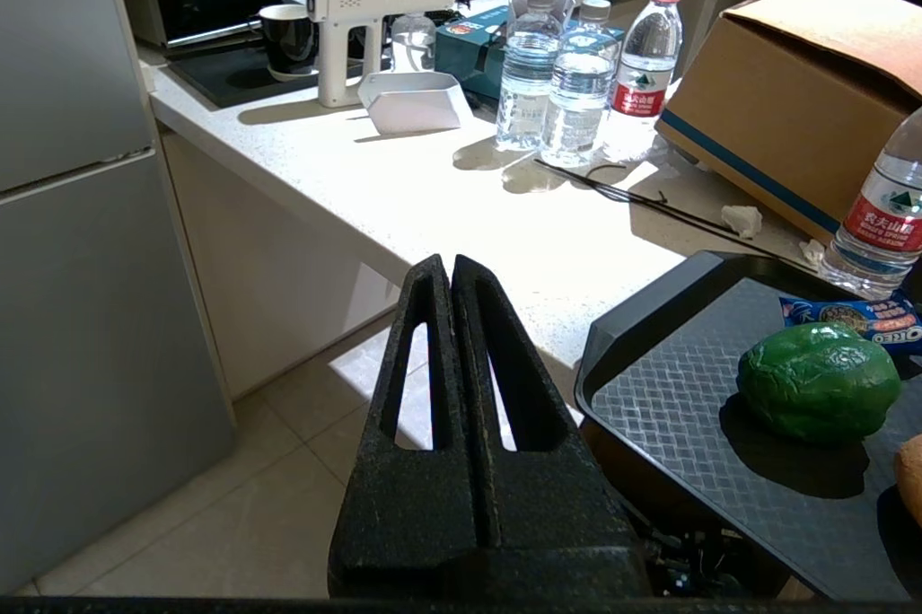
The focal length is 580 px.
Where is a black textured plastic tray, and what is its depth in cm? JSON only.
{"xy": [685, 389], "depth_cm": 45.3}
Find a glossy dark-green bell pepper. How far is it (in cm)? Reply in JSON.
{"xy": [818, 393], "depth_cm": 40.1}
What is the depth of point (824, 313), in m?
0.47
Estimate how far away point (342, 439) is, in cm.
140.6
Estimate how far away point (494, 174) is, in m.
0.73
